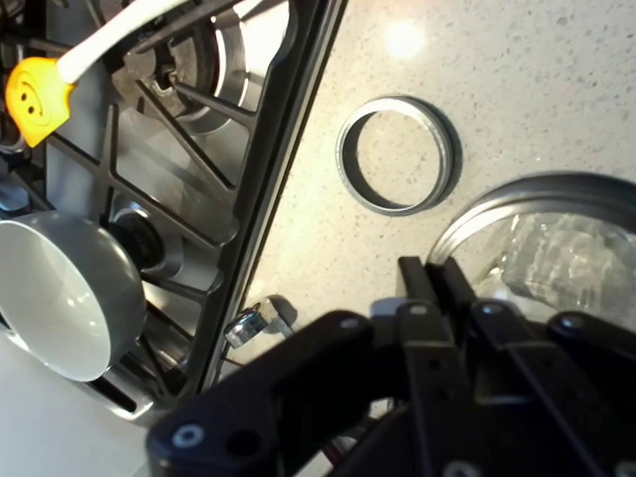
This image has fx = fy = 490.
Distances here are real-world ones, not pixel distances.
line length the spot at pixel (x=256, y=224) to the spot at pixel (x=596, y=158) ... 10.7 inches
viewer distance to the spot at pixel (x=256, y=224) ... 17.2 inches
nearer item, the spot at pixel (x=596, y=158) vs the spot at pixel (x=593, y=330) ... the spot at pixel (x=593, y=330)
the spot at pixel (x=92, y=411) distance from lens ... 24.7 inches
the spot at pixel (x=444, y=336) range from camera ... 4.4 inches
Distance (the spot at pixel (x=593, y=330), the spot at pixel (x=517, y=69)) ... 9.1 inches
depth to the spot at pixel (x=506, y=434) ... 3.4 inches
